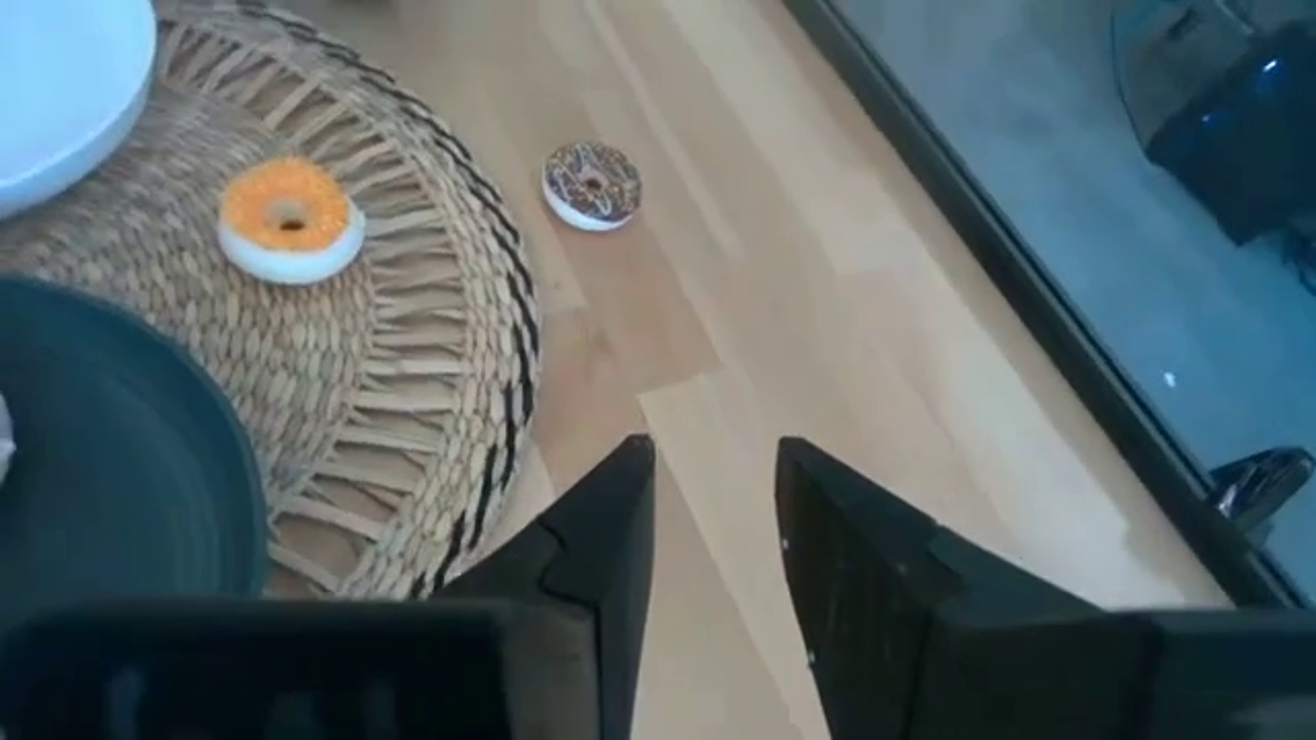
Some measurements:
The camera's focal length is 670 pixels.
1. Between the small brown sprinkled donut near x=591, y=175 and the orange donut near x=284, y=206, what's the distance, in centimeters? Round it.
13
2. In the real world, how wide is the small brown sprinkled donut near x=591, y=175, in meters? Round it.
0.05
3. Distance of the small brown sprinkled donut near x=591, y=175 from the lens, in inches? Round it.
13
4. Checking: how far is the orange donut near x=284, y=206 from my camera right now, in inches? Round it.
10
